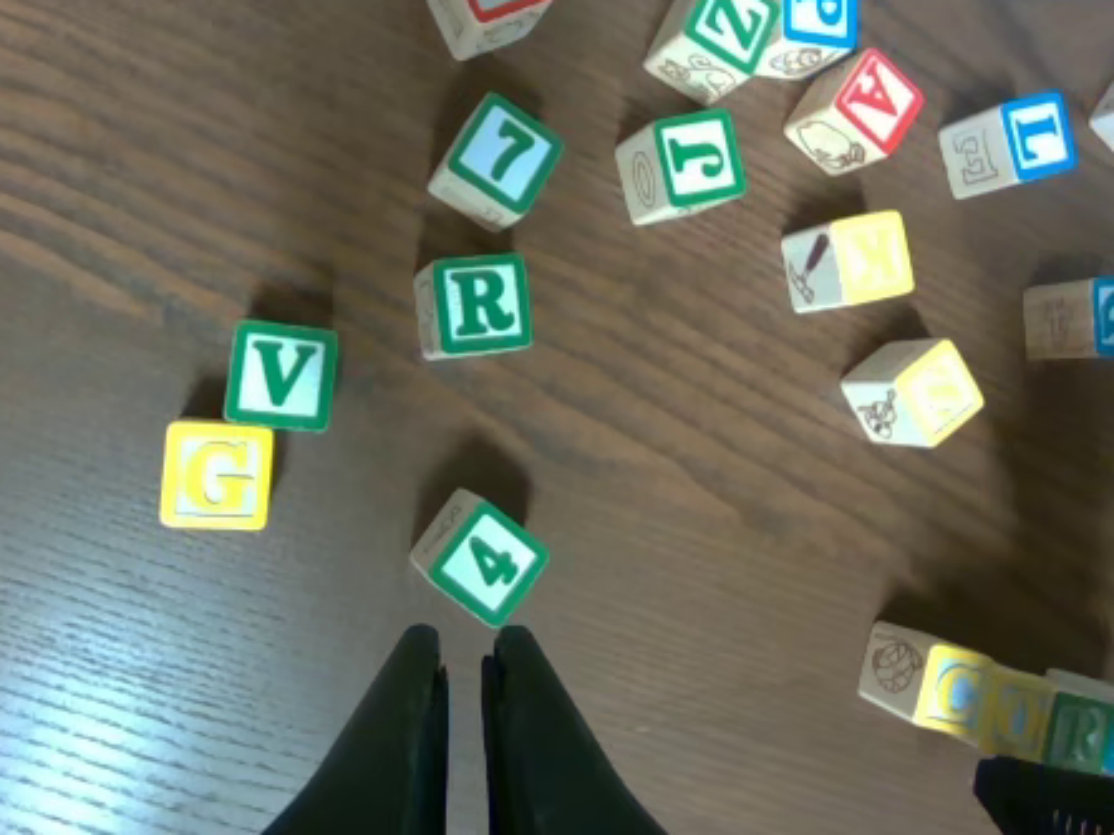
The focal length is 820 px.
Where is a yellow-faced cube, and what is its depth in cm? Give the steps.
Position in the image: (220, 455)
Edges: (164, 472), (270, 481)
Apparent size = √((270 − 164)² + (481 − 472)²) = 106 px
Physical size ≈ 3.0 cm
Depth = focal length × physical size / apparent size = 820 × 3.0 / 106 = 23.2 cm
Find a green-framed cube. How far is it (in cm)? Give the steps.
Position in the image: (283, 354)
Edges: (231, 369), (334, 383)
Apparent size = √((334 − 231)² + (383 − 369)²) = 104 px
Physical size ≈ 3.0 cm
Depth = focal length × physical size / apparent size = 820 × 3.0 / 104 = 23.7 cm
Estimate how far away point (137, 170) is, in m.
0.26
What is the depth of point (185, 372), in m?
0.27
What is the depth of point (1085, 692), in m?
0.32
